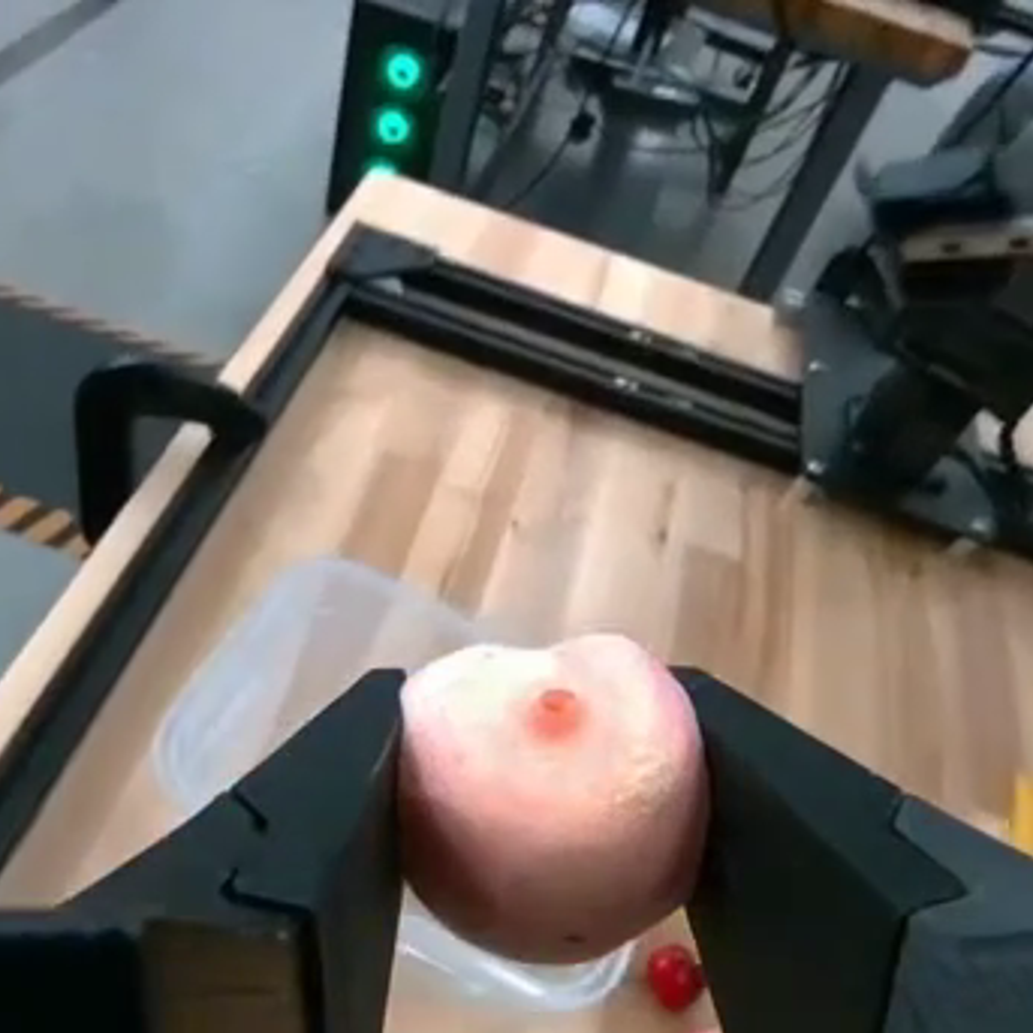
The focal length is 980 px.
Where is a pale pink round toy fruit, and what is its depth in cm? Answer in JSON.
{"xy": [552, 739], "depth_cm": 8.7}
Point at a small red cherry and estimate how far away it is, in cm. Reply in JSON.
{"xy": [673, 974], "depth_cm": 38.2}
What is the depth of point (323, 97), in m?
2.67
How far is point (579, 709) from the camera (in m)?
0.09
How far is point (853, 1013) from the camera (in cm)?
6.4
